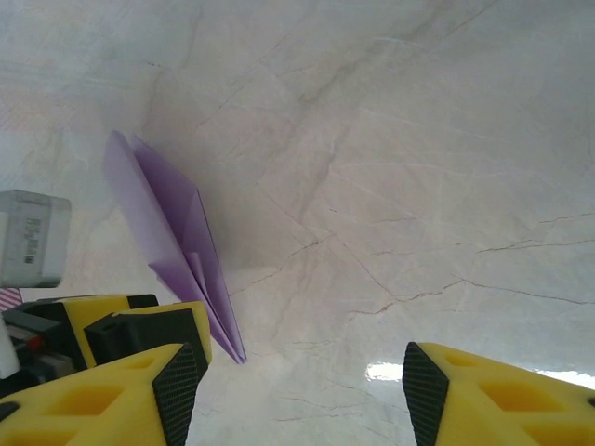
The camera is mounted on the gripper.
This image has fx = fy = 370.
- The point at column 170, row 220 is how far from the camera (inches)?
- 12.2 in
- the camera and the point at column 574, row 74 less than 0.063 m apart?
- no
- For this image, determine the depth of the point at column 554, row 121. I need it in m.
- 0.141 m
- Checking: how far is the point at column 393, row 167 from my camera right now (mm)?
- 184 mm
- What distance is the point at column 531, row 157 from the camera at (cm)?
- 14.8 cm
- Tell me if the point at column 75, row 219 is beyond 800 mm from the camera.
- no
